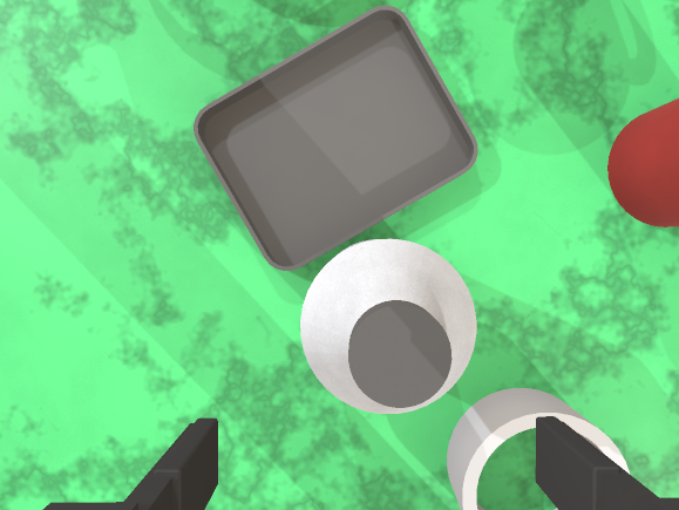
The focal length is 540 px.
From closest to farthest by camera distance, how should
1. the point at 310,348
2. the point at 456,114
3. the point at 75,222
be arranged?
the point at 310,348
the point at 456,114
the point at 75,222

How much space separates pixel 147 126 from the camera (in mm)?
333

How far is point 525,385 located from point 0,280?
1.092 feet

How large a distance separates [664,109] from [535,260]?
0.351 feet

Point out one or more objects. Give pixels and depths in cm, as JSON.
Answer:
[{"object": "mug", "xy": [663, 162], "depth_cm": 26.7}, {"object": "bottle", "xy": [392, 331], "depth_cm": 15.5}, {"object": "tray", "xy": [335, 138], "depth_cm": 32.7}]

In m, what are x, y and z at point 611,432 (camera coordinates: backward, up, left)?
(-0.330, -0.110, -0.169)

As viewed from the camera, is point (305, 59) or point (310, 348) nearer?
point (310, 348)

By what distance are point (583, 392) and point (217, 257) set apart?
0.24 metres

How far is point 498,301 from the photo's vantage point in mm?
330

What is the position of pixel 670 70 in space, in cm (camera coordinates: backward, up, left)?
(-32.3, 11.2, -20.2)

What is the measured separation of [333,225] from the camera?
32.8 centimetres

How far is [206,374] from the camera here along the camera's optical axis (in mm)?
336

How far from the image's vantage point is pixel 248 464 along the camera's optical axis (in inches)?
13.26

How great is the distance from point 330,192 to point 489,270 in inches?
4.30

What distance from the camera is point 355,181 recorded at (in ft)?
1.07

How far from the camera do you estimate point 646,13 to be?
1.059ft

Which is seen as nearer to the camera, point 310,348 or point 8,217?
point 310,348

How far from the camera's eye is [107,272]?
33.6 centimetres
